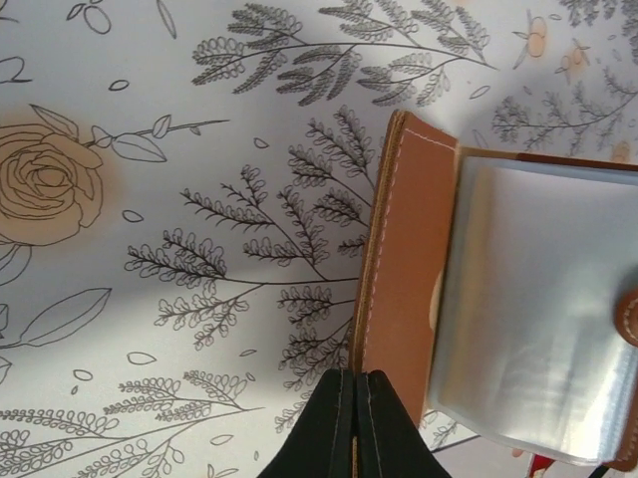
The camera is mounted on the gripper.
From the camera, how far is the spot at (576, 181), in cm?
13 cm

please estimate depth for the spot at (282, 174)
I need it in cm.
12 cm

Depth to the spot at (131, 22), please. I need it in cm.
10 cm

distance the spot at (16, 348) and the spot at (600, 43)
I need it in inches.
10 in

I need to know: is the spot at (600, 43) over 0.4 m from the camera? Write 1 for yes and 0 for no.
0

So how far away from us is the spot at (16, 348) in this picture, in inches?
4 in

